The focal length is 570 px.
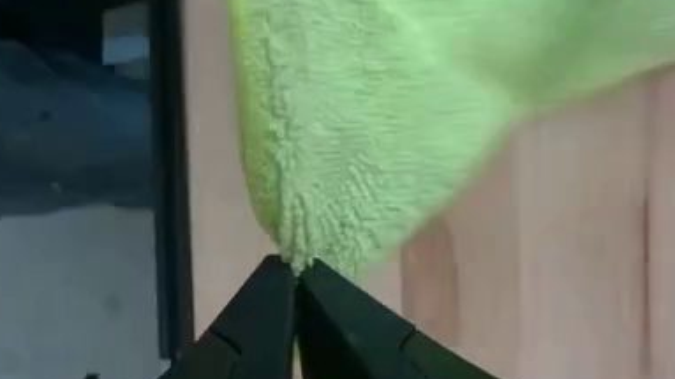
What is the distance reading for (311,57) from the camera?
14.0cm

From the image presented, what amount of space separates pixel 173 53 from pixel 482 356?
0.188 meters

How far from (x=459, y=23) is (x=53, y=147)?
12.39 inches

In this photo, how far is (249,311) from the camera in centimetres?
8.0

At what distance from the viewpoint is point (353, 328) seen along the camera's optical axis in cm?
7.7

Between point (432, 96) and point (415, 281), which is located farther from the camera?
point (415, 281)

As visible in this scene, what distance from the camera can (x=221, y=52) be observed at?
0.256m

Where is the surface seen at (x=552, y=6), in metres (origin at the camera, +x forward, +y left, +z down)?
(0.191, -0.067, -0.058)

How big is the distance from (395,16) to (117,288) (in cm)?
100.9

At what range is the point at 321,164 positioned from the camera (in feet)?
0.438

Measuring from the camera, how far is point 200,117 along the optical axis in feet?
0.857

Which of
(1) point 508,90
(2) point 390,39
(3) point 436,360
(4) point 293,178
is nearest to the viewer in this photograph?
(3) point 436,360

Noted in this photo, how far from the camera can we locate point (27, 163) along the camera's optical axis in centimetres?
38.5

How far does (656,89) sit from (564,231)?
5.6cm

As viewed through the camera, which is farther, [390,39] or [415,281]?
[415,281]

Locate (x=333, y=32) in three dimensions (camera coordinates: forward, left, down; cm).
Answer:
(14.5, 0.1, -4.0)

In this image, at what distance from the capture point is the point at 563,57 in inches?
7.76

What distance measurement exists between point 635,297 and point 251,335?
0.181m

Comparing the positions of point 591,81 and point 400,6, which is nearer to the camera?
point 400,6

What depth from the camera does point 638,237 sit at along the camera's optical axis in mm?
212

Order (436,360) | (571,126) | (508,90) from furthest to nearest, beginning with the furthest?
(571,126) → (508,90) → (436,360)

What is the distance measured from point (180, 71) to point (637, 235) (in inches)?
7.74

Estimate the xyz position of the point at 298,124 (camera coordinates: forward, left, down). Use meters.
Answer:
(0.133, 0.009, -0.015)
